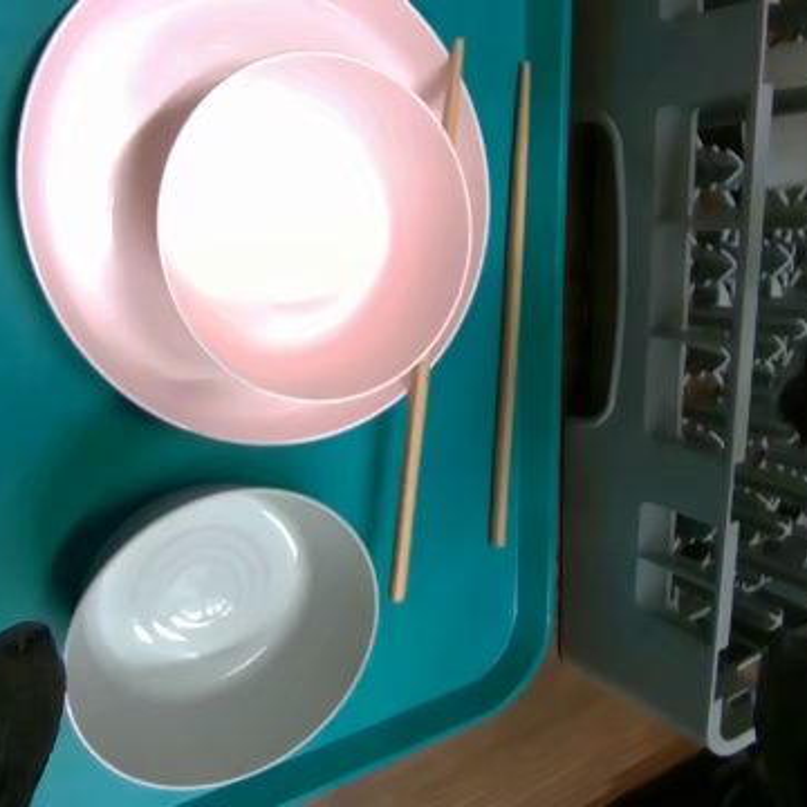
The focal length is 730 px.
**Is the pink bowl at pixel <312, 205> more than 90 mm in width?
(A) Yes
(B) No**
(A) Yes

